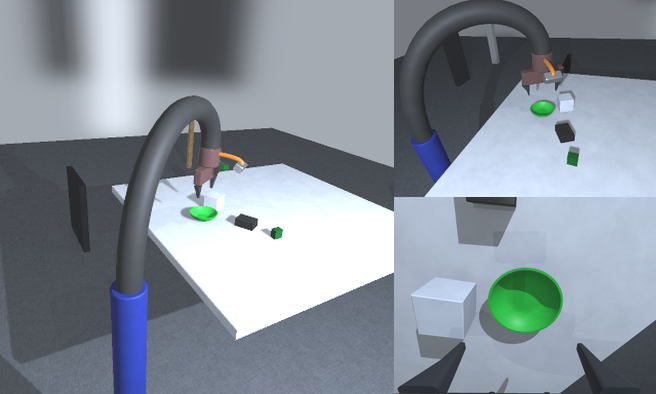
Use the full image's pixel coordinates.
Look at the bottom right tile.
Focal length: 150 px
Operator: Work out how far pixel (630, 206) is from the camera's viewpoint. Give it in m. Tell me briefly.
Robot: Pixel (630, 206) appears at a camera distance of 0.180 meters.
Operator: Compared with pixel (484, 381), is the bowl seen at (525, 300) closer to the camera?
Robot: Yes.
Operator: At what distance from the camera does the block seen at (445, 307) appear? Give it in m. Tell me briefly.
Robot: The block seen at (445, 307) sits 0.175 meters from the camera.
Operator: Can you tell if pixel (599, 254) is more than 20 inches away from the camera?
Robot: No.
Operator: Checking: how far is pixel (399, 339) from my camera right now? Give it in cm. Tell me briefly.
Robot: Seen from the camera, pixel (399, 339) lies at a depth of 27.0 centimeters.
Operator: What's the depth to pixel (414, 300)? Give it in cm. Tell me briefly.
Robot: Relative to the camera, pixel (414, 300) sits at a depth of 17.0 centimeters.
